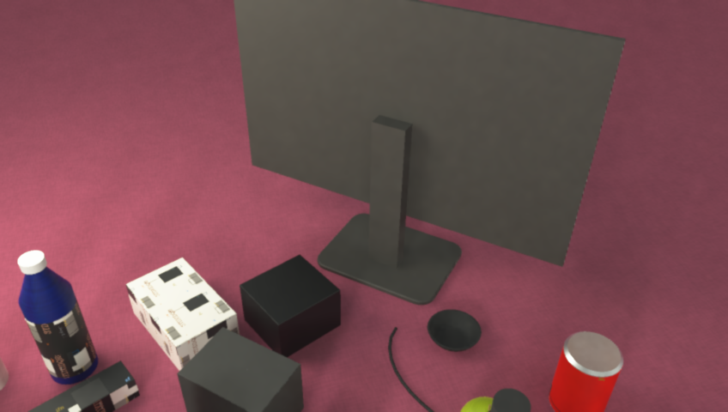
what depth is the bowl at (454,330) at
(in inches) Round it. Answer: Around 38 inches.
Is the box at (291,305) nearer to the camera than point (646,239), or the other way round? Answer: Looks like the box at (291,305).
distance point (69,275) and the bowl at (454,330)
(in inches) Round it. Answer: I get 26 inches.
What is the distance between point (560,90) and the bottle at (56,321), measured point to point in inches? Round it. Answer: ~28 inches
